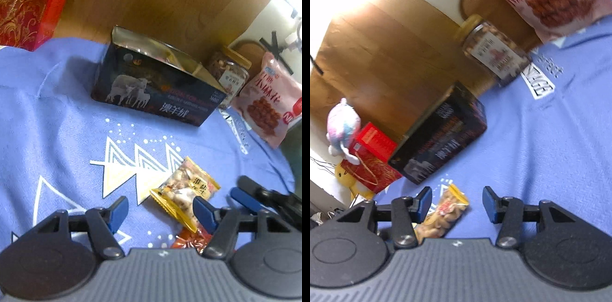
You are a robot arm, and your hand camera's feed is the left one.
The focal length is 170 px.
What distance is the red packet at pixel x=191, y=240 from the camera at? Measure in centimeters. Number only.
16.5
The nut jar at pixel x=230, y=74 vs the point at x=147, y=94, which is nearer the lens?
point at x=147, y=94
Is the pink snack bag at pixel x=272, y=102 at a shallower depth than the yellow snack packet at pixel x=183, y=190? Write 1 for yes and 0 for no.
0
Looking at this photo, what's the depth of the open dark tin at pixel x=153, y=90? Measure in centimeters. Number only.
22.8
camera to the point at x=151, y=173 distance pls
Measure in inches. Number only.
7.8
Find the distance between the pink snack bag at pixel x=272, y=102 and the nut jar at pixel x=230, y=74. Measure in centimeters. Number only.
17.0
